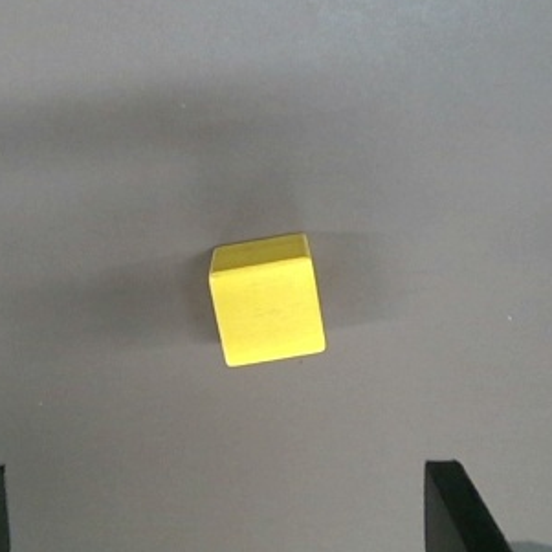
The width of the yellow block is 0.050 m.
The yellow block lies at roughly 0.343 m from the camera.
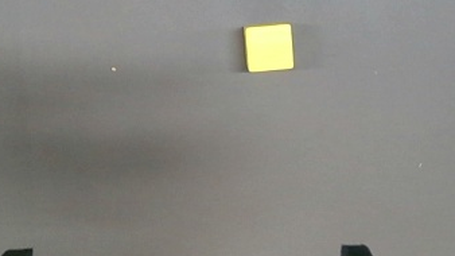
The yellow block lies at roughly 0.574 m from the camera.
